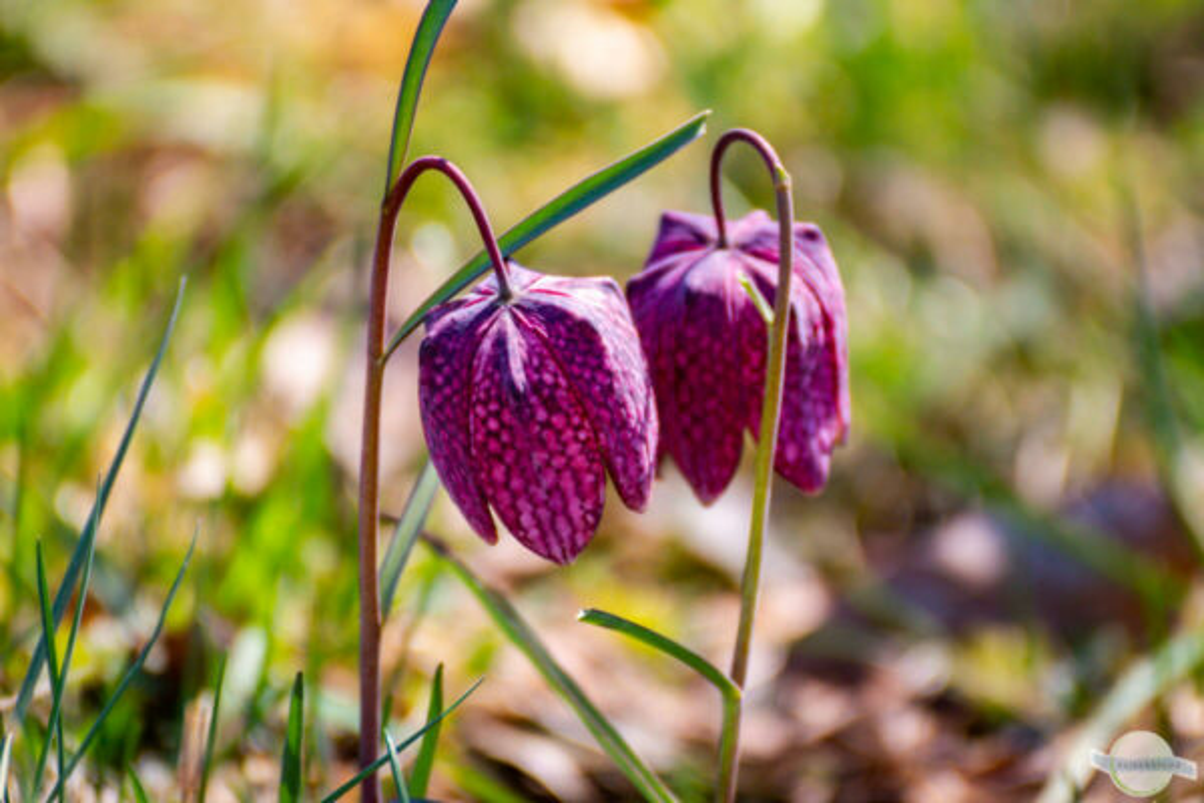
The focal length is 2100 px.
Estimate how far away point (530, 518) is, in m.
0.299
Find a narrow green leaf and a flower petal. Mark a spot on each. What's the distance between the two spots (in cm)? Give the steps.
Narrow green leaf: pixel (95, 512), depth ~ 30.2 cm
Flower petal: pixel (534, 444), depth ~ 29.6 cm
Gap in the image plane ~ 6.4 cm
Depth gap = 30.2 - 29.6 = 0.6 cm
Total distance = sqrt(gap in the image plane**2 + depth gap**2) = sqrt(6.4**2 + 0.6**2) = 6.4 cm
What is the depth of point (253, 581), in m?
0.405
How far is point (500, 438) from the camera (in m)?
0.296
